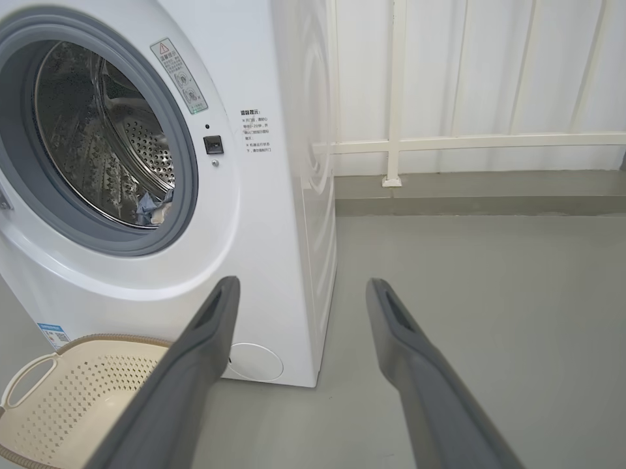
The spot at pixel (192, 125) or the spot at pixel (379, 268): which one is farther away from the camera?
the spot at pixel (379, 268)
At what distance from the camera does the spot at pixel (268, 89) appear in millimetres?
approximately 316 millimetres
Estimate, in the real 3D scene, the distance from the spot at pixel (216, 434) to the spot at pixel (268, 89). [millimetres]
approximately 526 millimetres
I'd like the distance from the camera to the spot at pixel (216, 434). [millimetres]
approximately 513 millimetres
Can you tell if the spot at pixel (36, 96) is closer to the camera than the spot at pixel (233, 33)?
no
